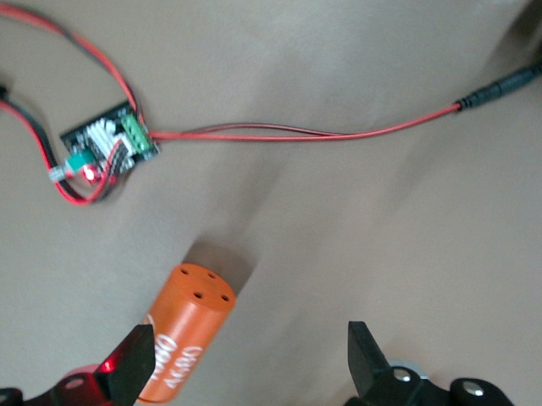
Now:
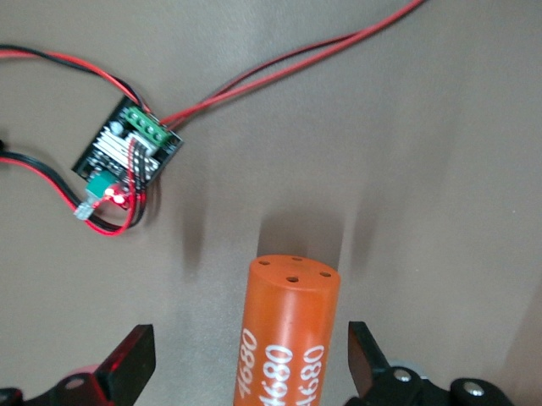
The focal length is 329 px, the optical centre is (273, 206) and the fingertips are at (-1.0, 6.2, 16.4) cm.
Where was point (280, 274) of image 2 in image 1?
[192, 287]
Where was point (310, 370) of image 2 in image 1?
[184, 361]
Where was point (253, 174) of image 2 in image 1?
[205, 199]
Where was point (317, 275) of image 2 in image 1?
[218, 296]
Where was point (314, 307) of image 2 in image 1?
[205, 320]
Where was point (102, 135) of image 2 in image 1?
[97, 124]
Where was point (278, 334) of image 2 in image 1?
[171, 329]
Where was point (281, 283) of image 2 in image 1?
[188, 296]
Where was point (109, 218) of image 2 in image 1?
[76, 186]
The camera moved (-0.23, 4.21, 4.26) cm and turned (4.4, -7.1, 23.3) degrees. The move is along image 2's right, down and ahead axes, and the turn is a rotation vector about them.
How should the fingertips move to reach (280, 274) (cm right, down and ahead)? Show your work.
In image 1: (192, 287)
Lens distortion: small
Without the rotation = (192, 287) rotated by (-4.4, 7.1, -23.3) degrees = (275, 330)
Disparity in y = 330 - 274 = 56 px
Pixels from centre = 330 - 206 = 124 px
Depth = (focal length * move down - pixels from centre * move ahead) / disparity = (329 * 4.21 - 124 * 4.26) / 56 = (1385.09 - 528.24) / 56 = 856.85 / 56 = 15.3 cm
Right of the camera = (x - centre x) * depth / focal length = (280 - 273) * 15.3 / 329 = 0.3 cm
Down from the camera = (y - centre y) * depth / focal length = (274 - 206) * 15.3 / 329 = 3.2 cm
Offset = (right, down, depth) - fingertips = (0.3, 3.2, 15.3) - (-1.0, 6.2, 16.4) = (1.3, -3.0, -1.1) cm
Would closing now pinch that exact spot? no
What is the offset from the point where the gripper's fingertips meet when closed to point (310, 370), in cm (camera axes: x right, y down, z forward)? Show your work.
In image 1: (184, 361)
Lens distortion: small
Without the rotation = (184, 361) rotated by (-4.4, 7.1, -23.3) degrees = (298, 406)
Disparity in y = 406 - 370 = 36 px
Pixels from centre = 406 - 206 = 200 px
Depth = (focal length * move down - pixels from centre * move ahead) / disparity = (329 * 4.21 - 200 * 4.26) / 36 = (1385.09 - 852) / 36 = 533.09 / 36 = 14.8 cm
Right of the camera = (x - centre x) * depth / focal length = (310 - 273) * 14.8 / 329 = 1.7 cm
Down from the camera = (y - centre y) * depth / focal length = (370 - 206) * 14.8 / 329 = 7.4 cm
Offset = (right, down, depth) - fingertips = (1.7, 7.4, 14.8) - (-1.0, 6.2, 16.4) = (2.7, 1.2, -1.6) cm
Would closing now pinch that exact spot? maybe
